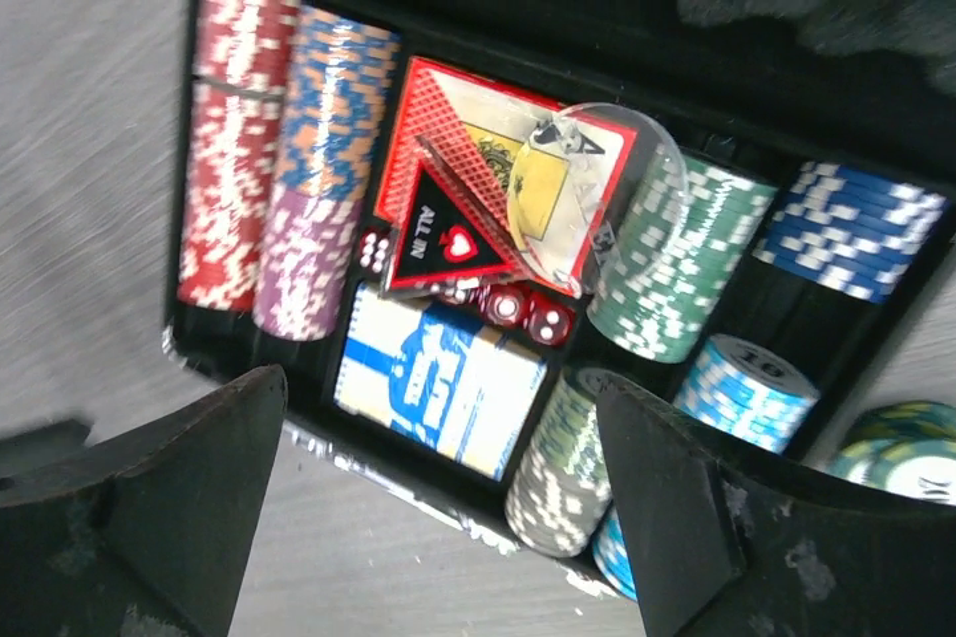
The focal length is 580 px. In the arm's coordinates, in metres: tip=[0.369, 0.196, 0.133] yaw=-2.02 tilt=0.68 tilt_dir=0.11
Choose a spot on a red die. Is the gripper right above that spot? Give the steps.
Red die: pixel (549, 321)
Going straight down, the gripper lands at: (532, 293)
Offset right in the image ≈ 0.007 m
Offset up in the image ≈ -0.011 m
Image right, in the arm's axes = (cos(yaw), sin(yaw)) = (cos(-2.02), sin(-2.02)) = (-0.434, -0.901)
Image up, in the arm's axes = (-sin(yaw), cos(yaw)) = (0.901, -0.434)
Move = offset right · image right + offset up · image up = 0.007 · (-0.434, -0.901) + (-0.011) · (0.901, -0.434) = (-0.013, -0.002) m
New position = tip + move = (0.369, 0.196) + (-0.013, -0.002) = (0.356, 0.194) m
Distance to move = √((-0.013)² + (-0.002)²) = 0.013 m
Lined up (within 0.02 m)? 0.013 < 0.02, so yes
